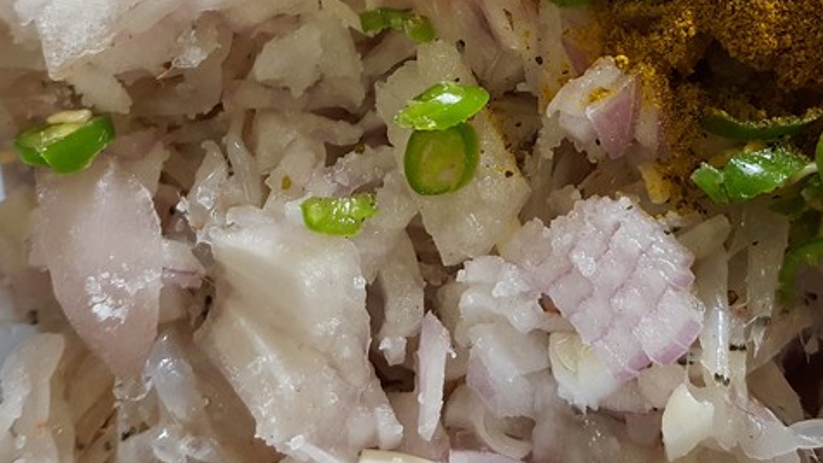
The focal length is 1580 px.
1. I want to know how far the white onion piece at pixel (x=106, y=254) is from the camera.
15.1 centimetres
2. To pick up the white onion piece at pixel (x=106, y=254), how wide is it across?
1.1 centimetres
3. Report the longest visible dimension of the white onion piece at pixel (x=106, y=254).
2.1 centimetres
